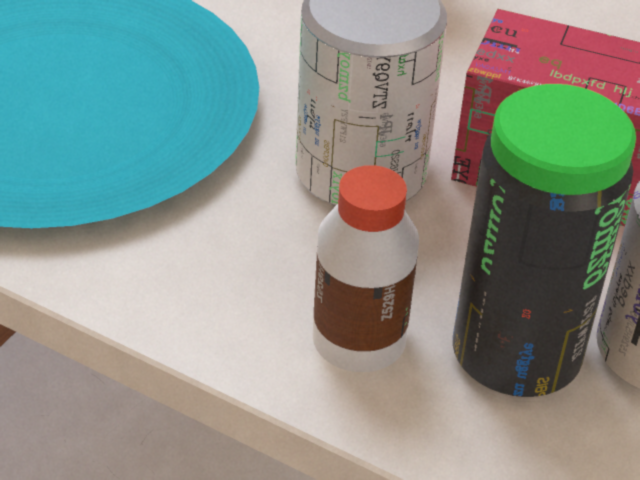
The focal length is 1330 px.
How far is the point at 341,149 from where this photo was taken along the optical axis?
2.266 feet

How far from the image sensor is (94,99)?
0.777m

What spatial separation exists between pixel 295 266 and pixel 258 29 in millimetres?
213

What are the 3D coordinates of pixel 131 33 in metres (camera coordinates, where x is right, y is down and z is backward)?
(-0.116, -0.127, -0.821)

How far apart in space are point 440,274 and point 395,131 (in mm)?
78

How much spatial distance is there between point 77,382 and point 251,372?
1042 mm

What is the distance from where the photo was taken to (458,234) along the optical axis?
2.338 feet

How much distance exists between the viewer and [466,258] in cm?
60.7

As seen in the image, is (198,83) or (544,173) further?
(198,83)

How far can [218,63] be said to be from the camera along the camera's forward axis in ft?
2.604

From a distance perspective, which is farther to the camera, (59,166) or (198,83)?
(198,83)

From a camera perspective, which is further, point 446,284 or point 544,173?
point 446,284

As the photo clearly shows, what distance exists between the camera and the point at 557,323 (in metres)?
0.591

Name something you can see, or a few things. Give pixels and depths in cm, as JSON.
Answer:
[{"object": "can", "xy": [367, 89], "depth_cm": 66.1}]

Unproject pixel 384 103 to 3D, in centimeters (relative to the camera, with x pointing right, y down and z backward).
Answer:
(3.2, -6.8, -66.7)

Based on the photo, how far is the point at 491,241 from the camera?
57.4cm

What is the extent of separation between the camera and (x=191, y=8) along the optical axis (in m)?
0.830

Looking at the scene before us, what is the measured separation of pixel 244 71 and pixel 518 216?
28.0 cm
